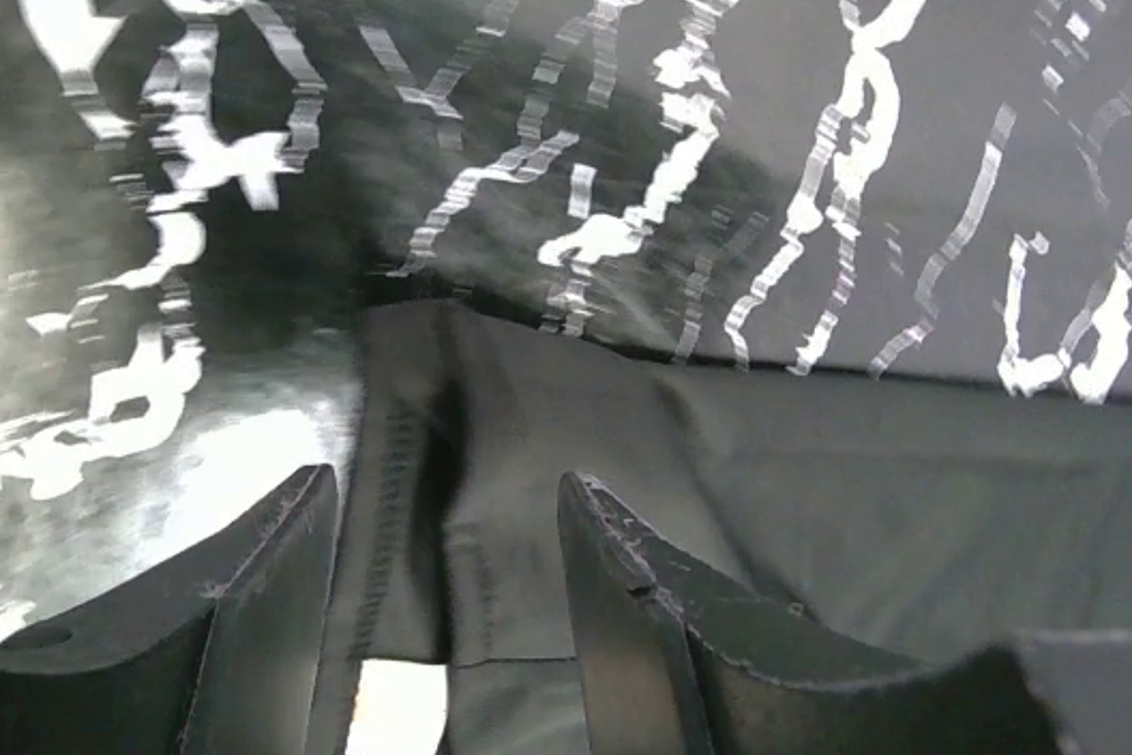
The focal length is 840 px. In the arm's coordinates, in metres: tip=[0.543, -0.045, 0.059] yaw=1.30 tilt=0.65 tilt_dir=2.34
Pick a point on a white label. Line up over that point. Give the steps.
White label: at (395, 713)
Spot straight below the gripper: (382, 413)
Offset right in the picture ≈ 0.003 m
Offset up in the picture ≈ -0.083 m
Picture right, in the arm's axes = (cos(yaw), sin(yaw)) = (cos(1.30), sin(1.30)) = (0.267, 0.964)
Picture up, in the arm's axes = (-sin(yaw), cos(yaw)) = (-0.964, 0.267)
Move = offset right · picture right + offset up · picture up = 0.003 · (0.267, 0.964) + (-0.083) · (-0.964, 0.267) = (0.081, -0.019) m
Target = tip + move = (0.543, -0.045) + (0.081, -0.019) = (0.624, -0.064) m
Length of the move = √(0.081² + (-0.019)²) = 0.083 m
Lined up already (within 0.02 m)? 0.083 ≥ 0.02, so no
